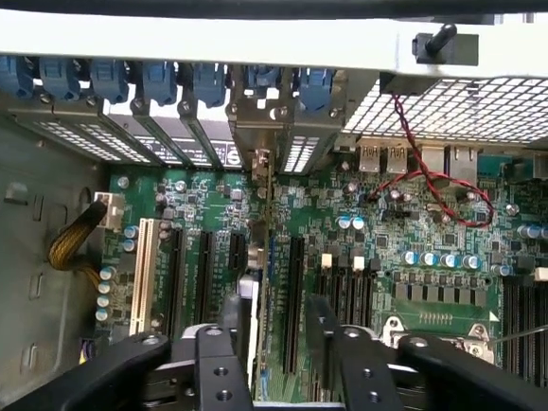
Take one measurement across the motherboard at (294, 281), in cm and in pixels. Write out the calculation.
Physical span ~ 28.0 cm
Opposite edges: (101, 287), (516, 275)
Apparent span = sqrt((516 - 101)**2 + (287 - 275)**2) = 415 px
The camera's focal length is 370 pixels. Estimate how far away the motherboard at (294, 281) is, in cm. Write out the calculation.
Distance from the camera = focal length * physical span / apparent span = 370 * 28.0 / 415 = 25.0 cm
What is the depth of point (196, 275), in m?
0.26
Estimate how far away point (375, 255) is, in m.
0.25
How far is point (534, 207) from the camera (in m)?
0.25
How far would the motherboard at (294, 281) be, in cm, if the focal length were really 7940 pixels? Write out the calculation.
Distance from the camera = focal length * physical span / apparent span = 7940 * 28.0 / 415 = 535.7 cm
